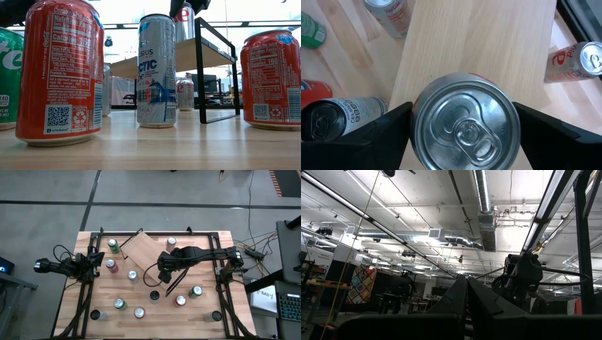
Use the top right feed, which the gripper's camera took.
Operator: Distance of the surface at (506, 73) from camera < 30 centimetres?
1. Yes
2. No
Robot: 1
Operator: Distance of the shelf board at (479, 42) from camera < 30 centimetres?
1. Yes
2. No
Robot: 1
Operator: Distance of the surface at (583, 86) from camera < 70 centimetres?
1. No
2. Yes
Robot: 2
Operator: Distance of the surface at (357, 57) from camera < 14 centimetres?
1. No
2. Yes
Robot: 1
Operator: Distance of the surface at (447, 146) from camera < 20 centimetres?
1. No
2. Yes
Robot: 2
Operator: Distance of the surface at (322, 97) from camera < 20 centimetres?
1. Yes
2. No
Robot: 2
